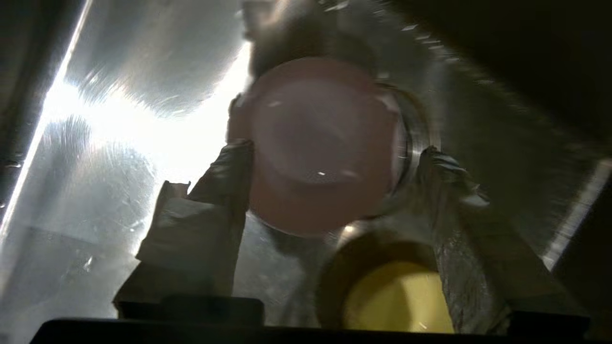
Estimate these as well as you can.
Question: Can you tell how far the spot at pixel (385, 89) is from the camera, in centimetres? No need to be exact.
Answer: 27 cm.

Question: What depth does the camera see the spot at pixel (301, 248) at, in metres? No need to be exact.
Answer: 0.28 m.

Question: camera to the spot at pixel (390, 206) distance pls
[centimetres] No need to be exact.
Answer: 28 cm.

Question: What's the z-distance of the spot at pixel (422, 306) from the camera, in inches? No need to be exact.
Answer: 11 in.

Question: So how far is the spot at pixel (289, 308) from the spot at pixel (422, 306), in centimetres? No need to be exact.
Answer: 13 cm.

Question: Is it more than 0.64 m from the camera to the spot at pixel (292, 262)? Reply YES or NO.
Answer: NO.

